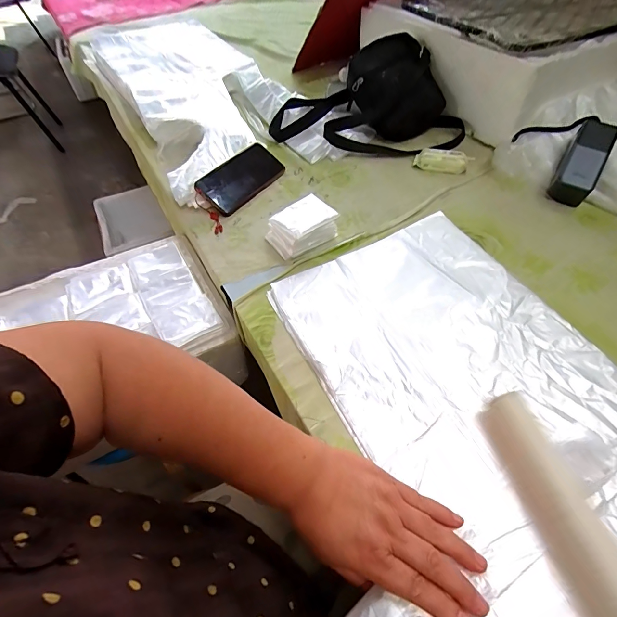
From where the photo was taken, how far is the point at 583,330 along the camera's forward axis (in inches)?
17.57

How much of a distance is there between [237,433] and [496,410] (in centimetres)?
26.7

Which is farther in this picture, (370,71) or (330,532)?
(370,71)

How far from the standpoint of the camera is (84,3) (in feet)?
4.57

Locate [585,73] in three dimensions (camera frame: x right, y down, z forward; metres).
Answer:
(0.488, -0.413, 0.639)

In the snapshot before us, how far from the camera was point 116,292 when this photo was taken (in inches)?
22.38

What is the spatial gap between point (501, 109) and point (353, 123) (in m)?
0.26

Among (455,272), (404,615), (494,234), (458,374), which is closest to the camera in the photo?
(404,615)

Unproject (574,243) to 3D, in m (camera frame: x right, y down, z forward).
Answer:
(0.395, -0.096, 0.540)

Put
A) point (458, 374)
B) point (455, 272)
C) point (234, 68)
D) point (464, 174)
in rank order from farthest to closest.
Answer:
1. point (234, 68)
2. point (464, 174)
3. point (455, 272)
4. point (458, 374)

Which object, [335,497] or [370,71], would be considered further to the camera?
[370,71]

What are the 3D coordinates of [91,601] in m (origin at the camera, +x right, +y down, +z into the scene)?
(-0.109, 0.147, 0.183)

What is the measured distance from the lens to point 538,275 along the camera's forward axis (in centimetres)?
50.4

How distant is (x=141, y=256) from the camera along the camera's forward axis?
0.62m

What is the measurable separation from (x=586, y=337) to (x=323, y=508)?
1.233ft

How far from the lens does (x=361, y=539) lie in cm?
29.5

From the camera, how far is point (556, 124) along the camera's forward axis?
0.63 meters

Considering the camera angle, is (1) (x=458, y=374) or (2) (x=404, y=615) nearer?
(2) (x=404, y=615)

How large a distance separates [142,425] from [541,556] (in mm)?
355

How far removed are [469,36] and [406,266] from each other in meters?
0.45

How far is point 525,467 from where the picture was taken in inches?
13.93

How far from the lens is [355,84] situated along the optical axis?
707mm

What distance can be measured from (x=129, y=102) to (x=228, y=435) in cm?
90.3
